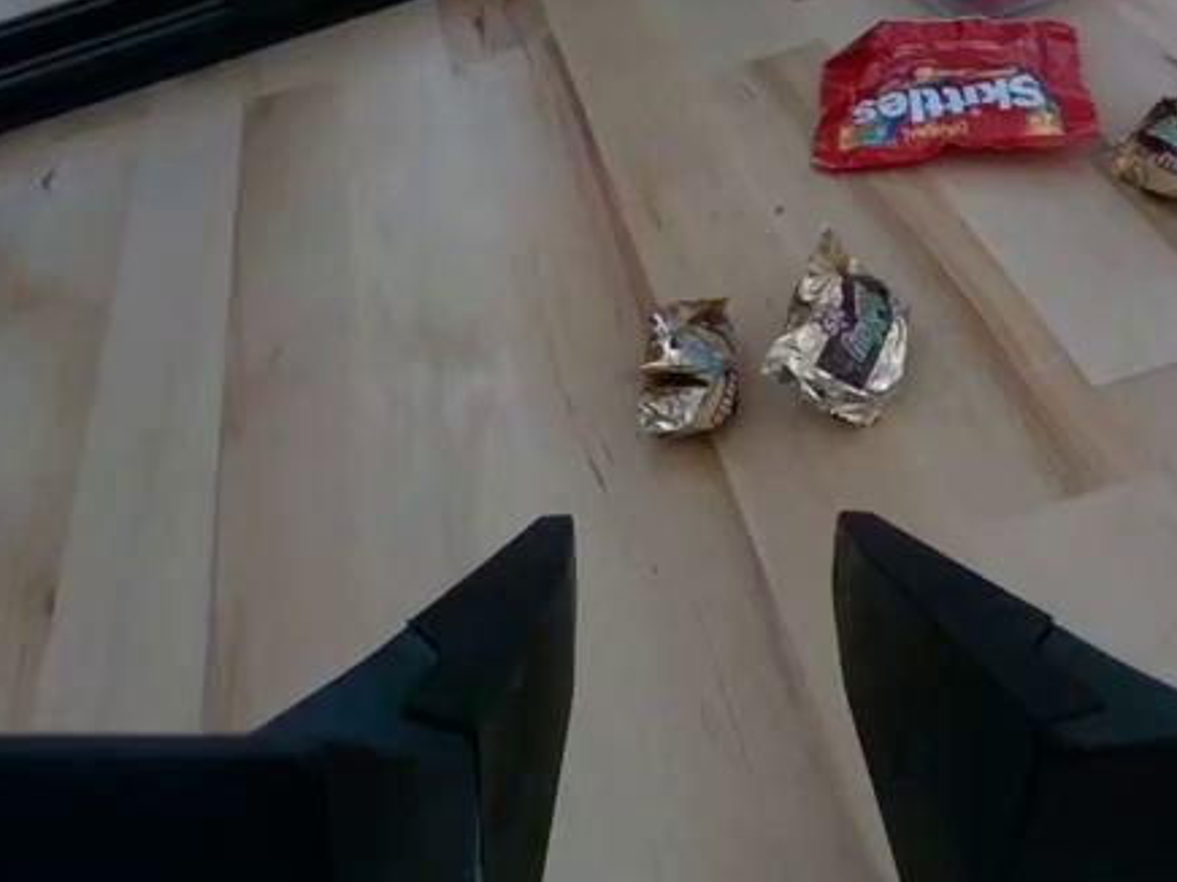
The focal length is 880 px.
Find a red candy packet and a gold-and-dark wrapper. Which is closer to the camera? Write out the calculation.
Red candy packet: at (937, 85), depth ≈ 27.9 cm
Gold-and-dark wrapper: at (837, 353), depth ≈ 21.6 cm
Comparison: 21.6 < 27.9
Closer to the camera: gold-and-dark wrapper
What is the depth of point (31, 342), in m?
0.311
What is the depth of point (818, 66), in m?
0.316
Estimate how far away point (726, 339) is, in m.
0.226
